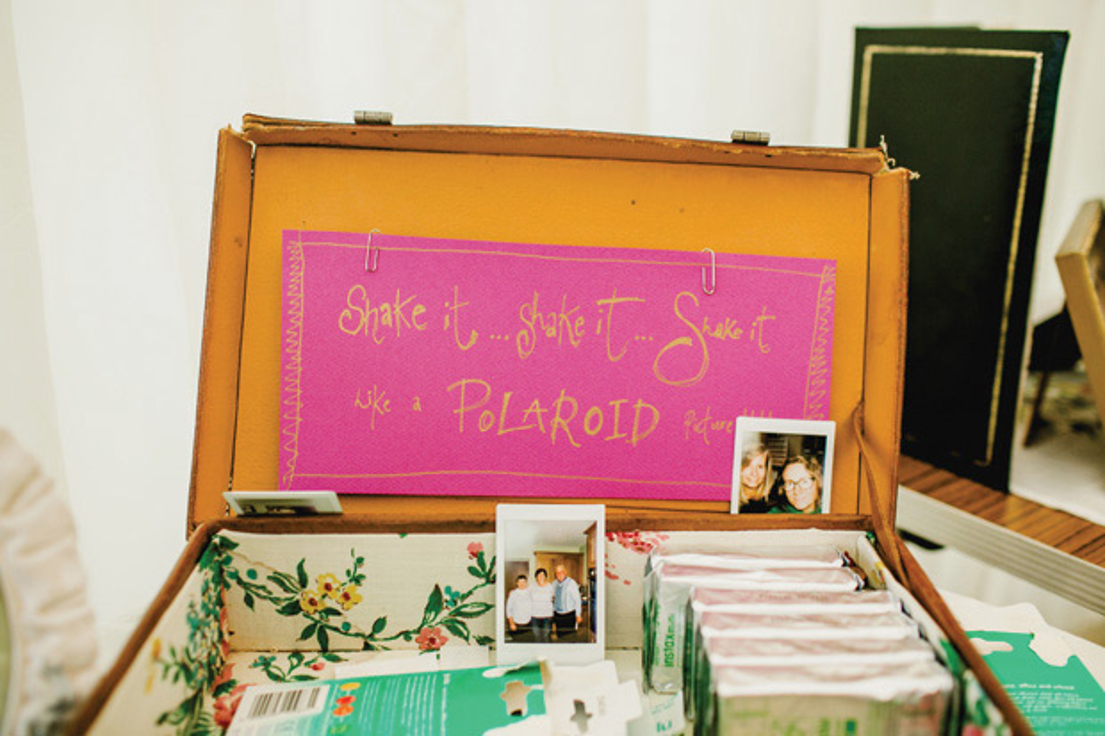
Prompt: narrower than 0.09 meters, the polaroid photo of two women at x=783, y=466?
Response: yes

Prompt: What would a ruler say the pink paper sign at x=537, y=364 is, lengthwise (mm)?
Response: 301 millimeters end to end.

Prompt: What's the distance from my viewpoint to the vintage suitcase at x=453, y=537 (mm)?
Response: That's 452 millimeters.

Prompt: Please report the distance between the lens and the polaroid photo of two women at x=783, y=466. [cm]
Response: 48.2 centimeters, roughly.

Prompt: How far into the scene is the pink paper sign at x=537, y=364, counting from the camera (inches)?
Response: 19.0 inches, roughly.

